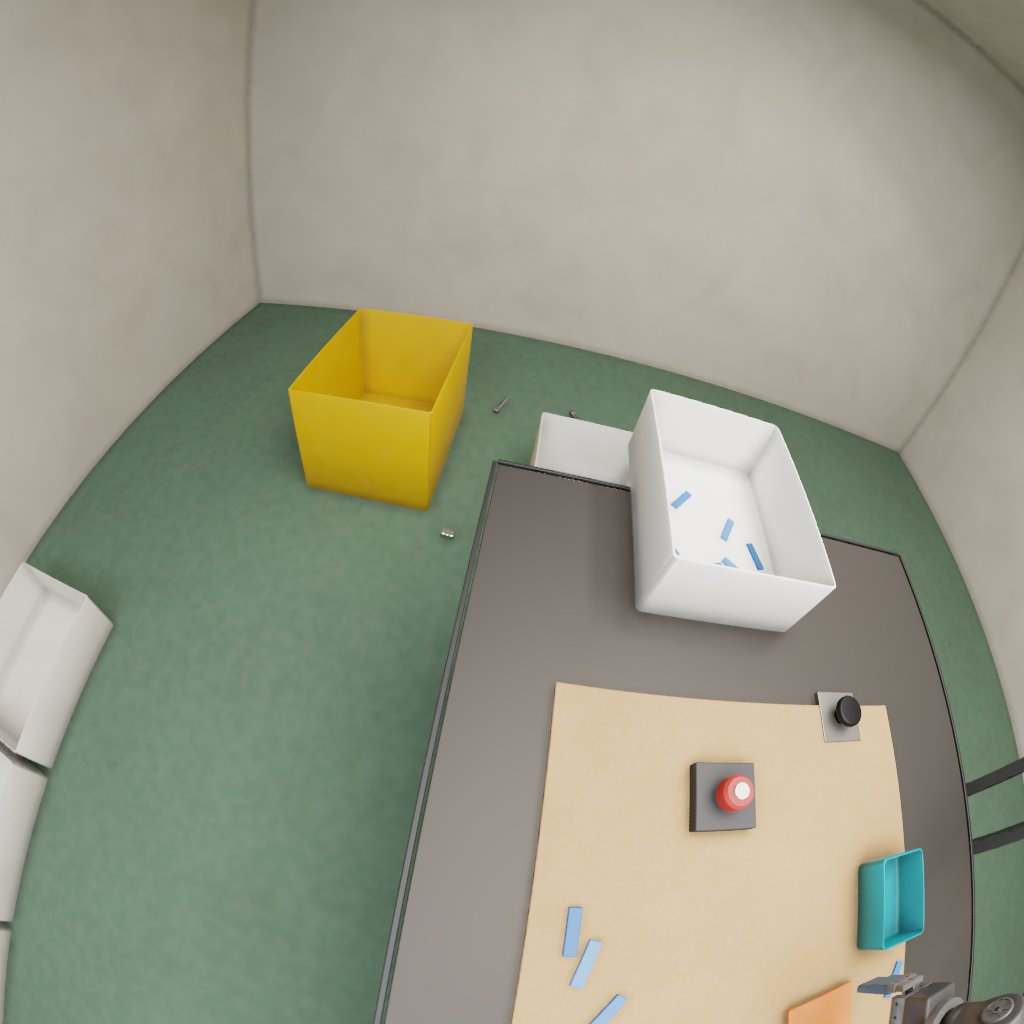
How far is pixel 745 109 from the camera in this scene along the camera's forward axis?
1460 mm

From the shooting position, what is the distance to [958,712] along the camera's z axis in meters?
1.33

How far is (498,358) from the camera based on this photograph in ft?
7.95

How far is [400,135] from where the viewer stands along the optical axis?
70.97 inches

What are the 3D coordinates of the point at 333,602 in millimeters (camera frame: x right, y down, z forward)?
(-552, 280, 1365)

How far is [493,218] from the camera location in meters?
2.12

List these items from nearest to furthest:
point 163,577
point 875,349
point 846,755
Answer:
point 846,755 < point 163,577 < point 875,349

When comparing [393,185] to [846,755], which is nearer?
[846,755]

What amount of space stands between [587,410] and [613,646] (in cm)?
175.7

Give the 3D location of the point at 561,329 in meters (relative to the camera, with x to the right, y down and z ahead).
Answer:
(0.286, -1.056, 2.573)

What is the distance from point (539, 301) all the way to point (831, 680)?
7.807ft

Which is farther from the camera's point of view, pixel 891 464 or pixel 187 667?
pixel 891 464

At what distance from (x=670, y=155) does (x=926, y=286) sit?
1766mm

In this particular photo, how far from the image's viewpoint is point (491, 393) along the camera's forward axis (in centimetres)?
219.5

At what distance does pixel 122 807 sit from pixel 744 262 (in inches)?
134.54

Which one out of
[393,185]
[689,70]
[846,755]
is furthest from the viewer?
[393,185]

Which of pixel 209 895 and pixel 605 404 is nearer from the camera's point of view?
pixel 209 895

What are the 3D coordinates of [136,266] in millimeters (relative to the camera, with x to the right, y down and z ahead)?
(-1691, -1106, 1434)

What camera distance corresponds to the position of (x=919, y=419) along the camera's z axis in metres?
2.47

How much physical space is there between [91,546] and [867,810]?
2305 millimetres

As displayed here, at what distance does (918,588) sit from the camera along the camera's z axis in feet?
5.92

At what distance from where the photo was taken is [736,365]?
8.347 ft

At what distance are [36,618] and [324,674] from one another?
3.896 ft
